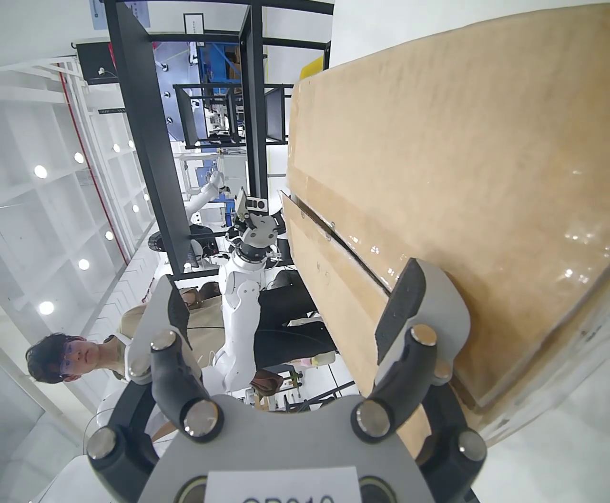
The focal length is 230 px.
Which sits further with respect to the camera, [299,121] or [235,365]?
[235,365]

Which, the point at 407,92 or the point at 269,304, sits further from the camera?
the point at 269,304

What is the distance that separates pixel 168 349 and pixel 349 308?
0.469 ft

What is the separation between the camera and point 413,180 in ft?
0.338

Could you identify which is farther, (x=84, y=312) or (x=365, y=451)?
(x=84, y=312)

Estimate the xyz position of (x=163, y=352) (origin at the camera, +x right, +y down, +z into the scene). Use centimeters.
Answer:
(-4.3, 3.3, 7.3)

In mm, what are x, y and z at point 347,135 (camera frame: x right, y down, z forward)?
(34, -78, 155)

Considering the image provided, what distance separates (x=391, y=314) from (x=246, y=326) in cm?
54.4

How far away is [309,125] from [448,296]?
0.197m

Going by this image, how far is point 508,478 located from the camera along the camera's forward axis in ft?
0.714

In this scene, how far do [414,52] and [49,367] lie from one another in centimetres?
132.1

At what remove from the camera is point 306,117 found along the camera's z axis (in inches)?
8.82

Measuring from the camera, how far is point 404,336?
72mm

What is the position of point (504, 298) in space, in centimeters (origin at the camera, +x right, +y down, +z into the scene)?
(6.6, 1.6, 7.0)

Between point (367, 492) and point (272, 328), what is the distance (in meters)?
0.916

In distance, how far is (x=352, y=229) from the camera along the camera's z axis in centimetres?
16.2

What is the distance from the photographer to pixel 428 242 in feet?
0.324

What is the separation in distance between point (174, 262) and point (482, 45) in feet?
2.679

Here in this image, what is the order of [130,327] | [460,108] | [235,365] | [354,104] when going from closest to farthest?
[460,108], [354,104], [235,365], [130,327]

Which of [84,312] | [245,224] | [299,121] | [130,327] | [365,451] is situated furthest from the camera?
[84,312]

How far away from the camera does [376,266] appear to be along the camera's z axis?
138 millimetres

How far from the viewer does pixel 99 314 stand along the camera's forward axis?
3391mm

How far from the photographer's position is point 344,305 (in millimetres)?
197
